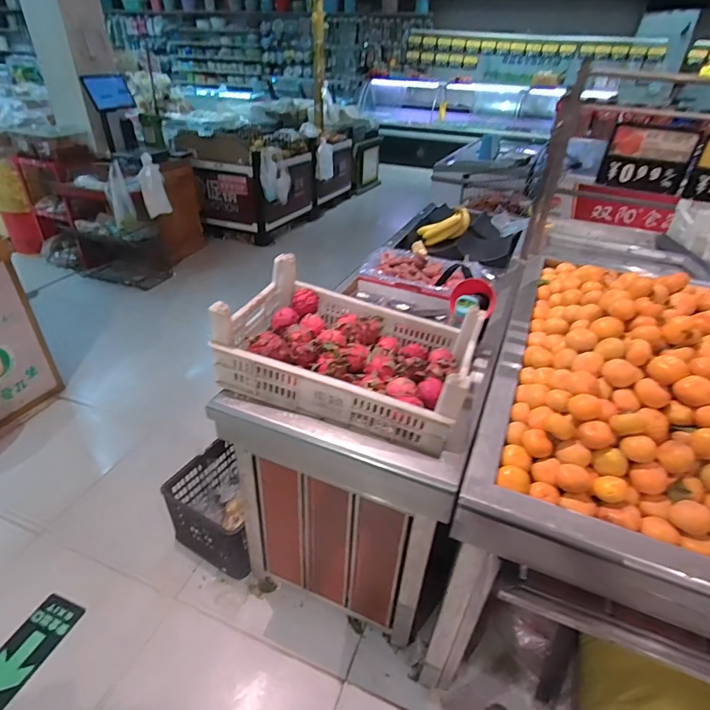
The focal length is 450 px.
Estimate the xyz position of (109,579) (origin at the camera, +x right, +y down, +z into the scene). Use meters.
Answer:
(-0.785, 0.719, 1.428)

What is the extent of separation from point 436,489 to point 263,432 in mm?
402

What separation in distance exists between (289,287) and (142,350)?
61.27 inches

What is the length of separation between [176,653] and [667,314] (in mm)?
1570

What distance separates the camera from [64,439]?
198.4 cm

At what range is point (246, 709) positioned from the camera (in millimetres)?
1187

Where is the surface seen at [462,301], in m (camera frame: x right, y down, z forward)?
(0.296, -0.146, 1.225)

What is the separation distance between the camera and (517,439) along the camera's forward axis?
34.41 inches

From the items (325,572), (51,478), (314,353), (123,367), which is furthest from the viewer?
(123,367)

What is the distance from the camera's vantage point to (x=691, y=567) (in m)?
0.68

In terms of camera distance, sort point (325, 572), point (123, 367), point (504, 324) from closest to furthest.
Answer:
point (504, 324) → point (325, 572) → point (123, 367)

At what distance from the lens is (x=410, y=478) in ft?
2.96

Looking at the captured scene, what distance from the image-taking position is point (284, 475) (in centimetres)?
111.5

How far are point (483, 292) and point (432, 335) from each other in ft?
0.91

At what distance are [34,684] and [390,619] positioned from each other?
0.97m

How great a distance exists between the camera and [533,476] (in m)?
0.85

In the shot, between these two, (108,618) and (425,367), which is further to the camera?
(108,618)

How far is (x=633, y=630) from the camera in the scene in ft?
2.51

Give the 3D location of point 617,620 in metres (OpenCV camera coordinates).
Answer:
(0.457, 0.462, 0.776)

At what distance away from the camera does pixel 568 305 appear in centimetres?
113.9

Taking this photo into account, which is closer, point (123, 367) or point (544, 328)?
point (544, 328)

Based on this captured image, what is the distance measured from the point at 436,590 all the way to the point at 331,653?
427 millimetres

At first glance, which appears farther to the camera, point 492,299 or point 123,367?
point 123,367
